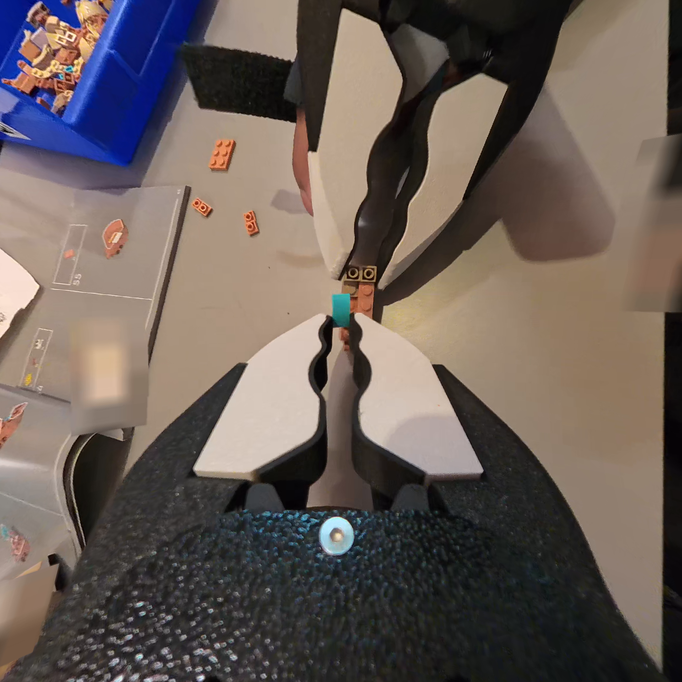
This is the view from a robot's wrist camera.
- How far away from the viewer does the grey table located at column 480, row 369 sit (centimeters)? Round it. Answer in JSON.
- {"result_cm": 15}
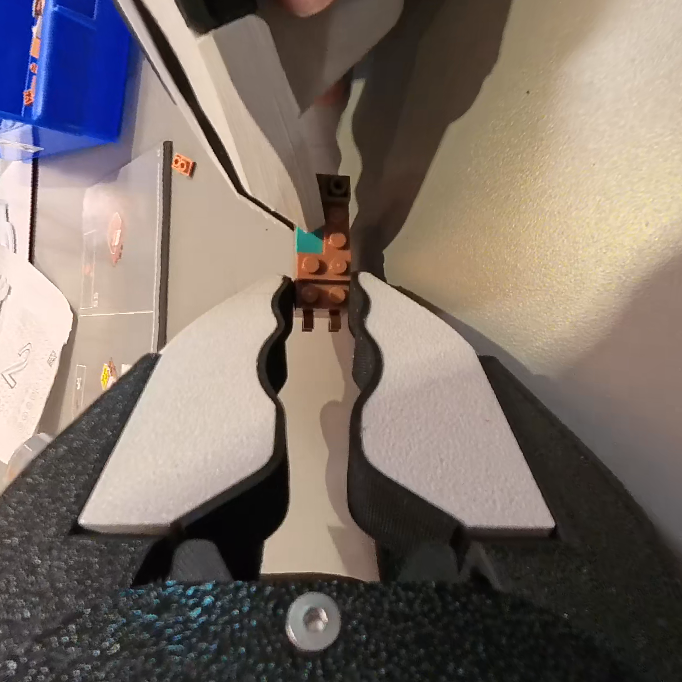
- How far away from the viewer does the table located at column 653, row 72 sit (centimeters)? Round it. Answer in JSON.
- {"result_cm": 10}
